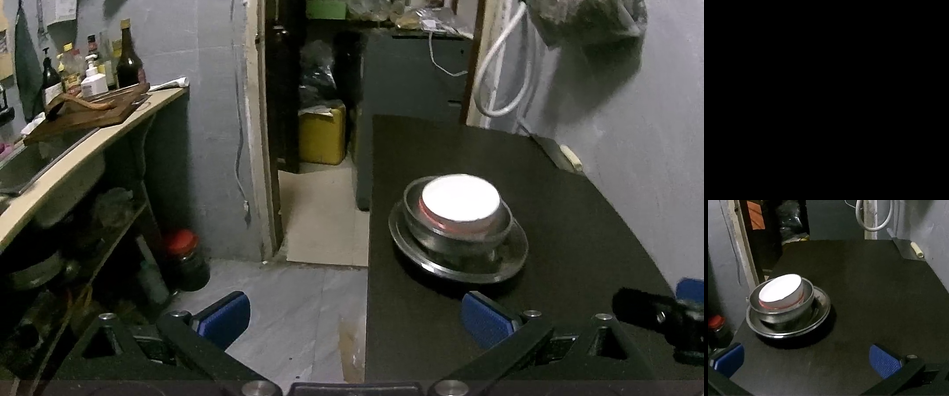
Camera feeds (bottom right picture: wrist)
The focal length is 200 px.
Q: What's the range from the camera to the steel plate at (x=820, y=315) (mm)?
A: 347 millimetres.
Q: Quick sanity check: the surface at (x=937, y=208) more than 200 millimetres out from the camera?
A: Yes.
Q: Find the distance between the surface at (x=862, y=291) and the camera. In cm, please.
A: 44.8 centimetres.
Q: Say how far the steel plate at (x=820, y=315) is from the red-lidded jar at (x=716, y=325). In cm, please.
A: 110.4 centimetres.
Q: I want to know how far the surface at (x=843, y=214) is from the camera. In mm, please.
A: 1235 millimetres.
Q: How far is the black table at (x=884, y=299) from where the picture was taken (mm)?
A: 421 millimetres.
